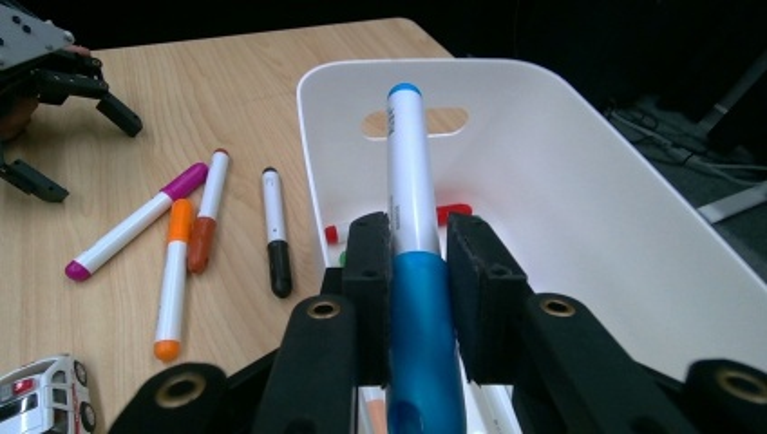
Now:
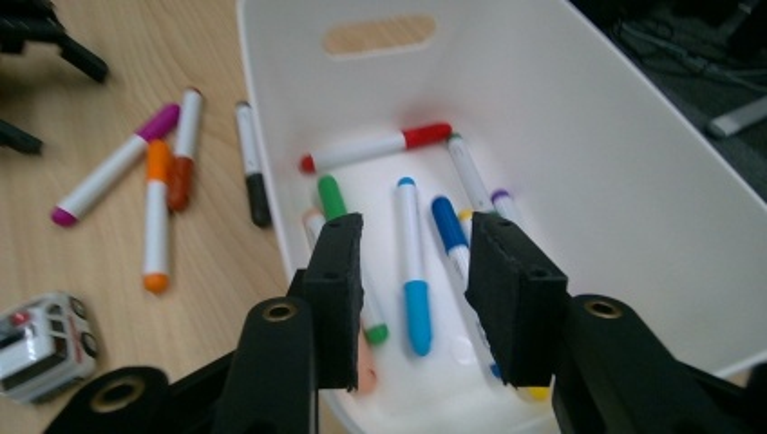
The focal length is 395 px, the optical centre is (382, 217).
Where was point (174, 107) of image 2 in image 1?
[202, 167]
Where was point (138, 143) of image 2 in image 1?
[162, 200]
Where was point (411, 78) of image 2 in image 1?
[439, 162]
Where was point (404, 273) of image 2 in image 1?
hidden
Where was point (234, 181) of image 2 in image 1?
[255, 247]
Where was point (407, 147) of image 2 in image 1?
hidden
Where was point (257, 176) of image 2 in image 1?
[281, 244]
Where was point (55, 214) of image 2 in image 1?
[69, 267]
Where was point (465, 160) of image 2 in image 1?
hidden
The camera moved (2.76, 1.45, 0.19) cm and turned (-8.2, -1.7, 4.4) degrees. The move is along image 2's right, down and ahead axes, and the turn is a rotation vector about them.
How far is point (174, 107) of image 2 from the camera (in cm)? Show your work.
Match in image 1: (202, 167)
Lens distortion: small
Without the rotation = (202, 167) rotated by (8.2, 1.7, -4.4) degrees = (206, 123)
Disparity in x = 206 - 174 = 32 px
Pixels from centre = 206 - 382 = -176 px
Depth = (focal length × move right - pixels from centre × move ahead) / disparity = (395 × 2.76 - (-176) × 0.19) / 32 = (1090.2 - (-33.44)) / 32 = 1123.64 / 32 = 35.1 cm
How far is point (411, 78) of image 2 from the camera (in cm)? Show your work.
Match in image 1: (439, 162)
Lens distortion: small
Without the rotation = (439, 162) rotated by (8.2, 1.7, -4.4) degrees = (446, 98)
Disparity in x = 446 - 411 = 35 px
Pixels from centre = 446 - 382 = 64 px
Depth = (focal length × move right - pixels from centre × move ahead) / disparity = (395 × 2.76 - 64 × 0.19) / 35 = (1090.2 - 12.16) / 35 = 1078.04 / 35 = 30.8 cm
